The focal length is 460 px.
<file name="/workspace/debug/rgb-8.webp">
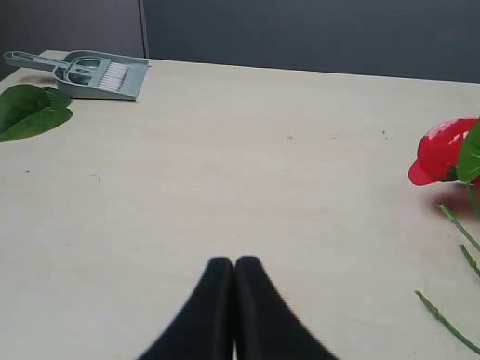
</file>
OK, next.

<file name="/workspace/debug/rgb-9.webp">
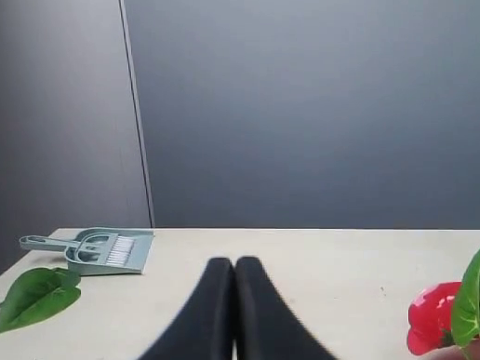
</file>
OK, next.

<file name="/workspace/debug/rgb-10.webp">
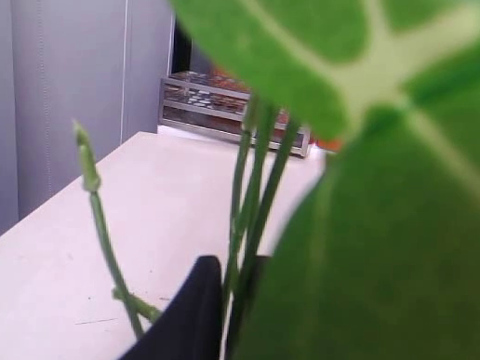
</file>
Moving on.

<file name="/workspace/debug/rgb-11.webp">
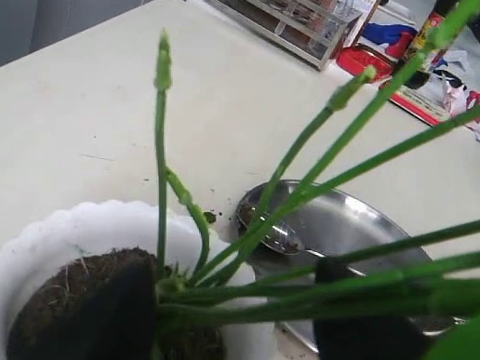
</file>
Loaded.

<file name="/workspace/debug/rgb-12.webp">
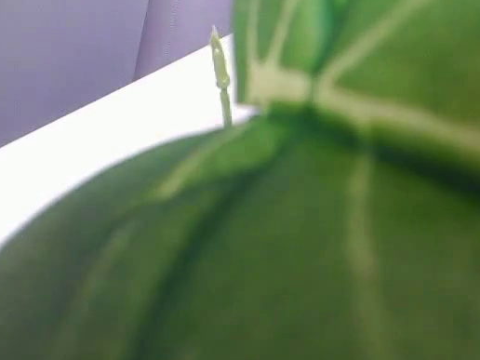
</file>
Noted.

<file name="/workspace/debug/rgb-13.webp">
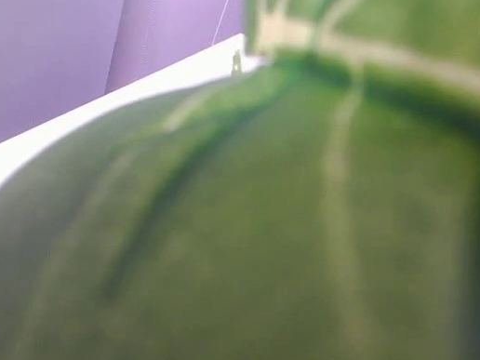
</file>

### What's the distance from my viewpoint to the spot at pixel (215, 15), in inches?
approx. 56.8 in

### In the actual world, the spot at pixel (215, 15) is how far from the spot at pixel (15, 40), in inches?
approx. 31.8 in

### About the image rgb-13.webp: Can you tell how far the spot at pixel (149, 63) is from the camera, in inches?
approx. 47.9 in

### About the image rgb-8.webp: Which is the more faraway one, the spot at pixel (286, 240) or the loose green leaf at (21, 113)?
the loose green leaf at (21, 113)

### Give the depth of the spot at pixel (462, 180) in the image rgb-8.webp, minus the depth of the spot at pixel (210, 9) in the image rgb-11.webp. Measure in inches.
-17.0 in

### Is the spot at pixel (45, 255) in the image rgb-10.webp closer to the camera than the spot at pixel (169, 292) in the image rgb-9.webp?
yes

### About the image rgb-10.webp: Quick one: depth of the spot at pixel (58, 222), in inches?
approx. 16.8 in

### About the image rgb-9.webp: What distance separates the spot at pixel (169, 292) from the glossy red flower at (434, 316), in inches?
approx. 11.7 in

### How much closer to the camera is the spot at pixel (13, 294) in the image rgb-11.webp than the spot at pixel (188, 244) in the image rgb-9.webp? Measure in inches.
18.9 in

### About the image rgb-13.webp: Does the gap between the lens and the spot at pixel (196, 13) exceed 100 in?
no

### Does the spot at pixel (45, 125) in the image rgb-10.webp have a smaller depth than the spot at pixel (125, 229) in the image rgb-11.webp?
no

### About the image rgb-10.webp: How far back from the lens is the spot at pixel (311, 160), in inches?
approx. 26.3 in

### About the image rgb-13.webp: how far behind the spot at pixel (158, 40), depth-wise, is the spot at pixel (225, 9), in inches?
approx. 11.0 in

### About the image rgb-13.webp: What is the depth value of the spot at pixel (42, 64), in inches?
approx. 33.0 in

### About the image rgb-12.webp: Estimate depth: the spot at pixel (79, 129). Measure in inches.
approx. 15.6 in

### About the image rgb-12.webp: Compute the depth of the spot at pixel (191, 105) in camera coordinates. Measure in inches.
approx. 19.0 in

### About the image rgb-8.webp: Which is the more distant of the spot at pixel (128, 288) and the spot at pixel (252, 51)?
the spot at pixel (252, 51)

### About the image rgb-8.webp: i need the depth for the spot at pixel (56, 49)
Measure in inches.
approx. 40.1 in

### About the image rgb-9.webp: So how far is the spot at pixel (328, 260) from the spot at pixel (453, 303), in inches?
approx. 9.6 in

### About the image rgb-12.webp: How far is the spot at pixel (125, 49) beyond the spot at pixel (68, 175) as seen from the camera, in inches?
approx. 25.9 in

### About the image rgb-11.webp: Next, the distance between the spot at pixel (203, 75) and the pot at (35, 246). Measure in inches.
approx. 16.4 in

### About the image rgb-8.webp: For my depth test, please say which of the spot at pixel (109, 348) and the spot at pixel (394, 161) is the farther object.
the spot at pixel (394, 161)

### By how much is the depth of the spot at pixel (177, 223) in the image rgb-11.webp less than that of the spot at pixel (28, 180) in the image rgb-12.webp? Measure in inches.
3.3 in

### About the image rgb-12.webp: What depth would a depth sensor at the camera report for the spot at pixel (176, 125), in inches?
approx. 17.5 in

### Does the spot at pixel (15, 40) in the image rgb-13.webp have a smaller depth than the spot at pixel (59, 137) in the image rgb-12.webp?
no

